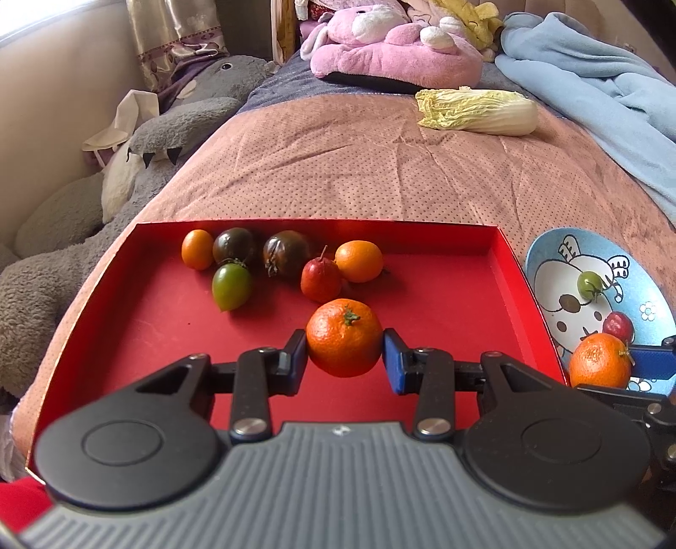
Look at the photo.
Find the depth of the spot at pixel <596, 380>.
10.2 cm
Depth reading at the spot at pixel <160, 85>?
107.8 cm
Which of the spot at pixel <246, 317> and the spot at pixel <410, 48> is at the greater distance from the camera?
the spot at pixel <410, 48>
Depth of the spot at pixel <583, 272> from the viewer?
23.4 cm
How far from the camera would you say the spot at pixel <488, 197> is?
32.7 cm
